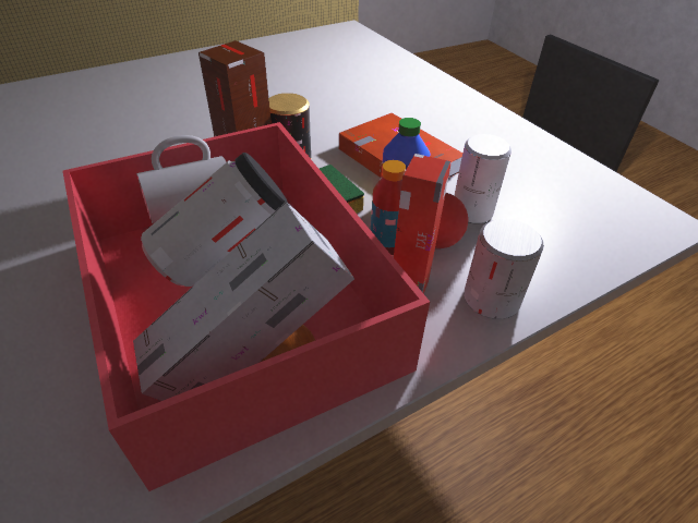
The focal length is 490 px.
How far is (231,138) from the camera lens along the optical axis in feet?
2.33

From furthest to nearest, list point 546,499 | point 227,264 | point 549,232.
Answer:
point 546,499 > point 549,232 > point 227,264

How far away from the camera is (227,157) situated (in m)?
0.73

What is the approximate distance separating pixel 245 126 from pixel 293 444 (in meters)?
0.48

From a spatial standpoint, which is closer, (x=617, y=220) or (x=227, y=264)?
(x=227, y=264)

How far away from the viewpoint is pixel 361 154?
864 mm

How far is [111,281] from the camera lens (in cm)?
65.6

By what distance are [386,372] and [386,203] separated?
0.23 meters

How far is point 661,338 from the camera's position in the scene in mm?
1590

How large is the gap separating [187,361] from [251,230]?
15.1 cm

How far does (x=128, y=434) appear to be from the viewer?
1.301ft

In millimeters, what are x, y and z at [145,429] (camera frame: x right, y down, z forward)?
(-167, 138, 403)

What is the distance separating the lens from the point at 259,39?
1301 mm

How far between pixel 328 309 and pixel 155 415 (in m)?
0.27

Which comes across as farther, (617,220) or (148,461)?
(617,220)

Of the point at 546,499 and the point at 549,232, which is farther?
the point at 546,499

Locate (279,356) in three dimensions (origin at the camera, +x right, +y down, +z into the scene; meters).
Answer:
(-0.061, 0.084, 0.435)

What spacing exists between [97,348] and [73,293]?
0.818ft

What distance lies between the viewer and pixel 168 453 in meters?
0.44

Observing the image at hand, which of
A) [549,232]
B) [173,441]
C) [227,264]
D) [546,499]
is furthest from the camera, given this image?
[546,499]

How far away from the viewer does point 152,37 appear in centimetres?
117.9

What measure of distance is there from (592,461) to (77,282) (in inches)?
50.55

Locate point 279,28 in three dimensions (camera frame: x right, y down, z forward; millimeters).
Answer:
(-187, -628, 1328)
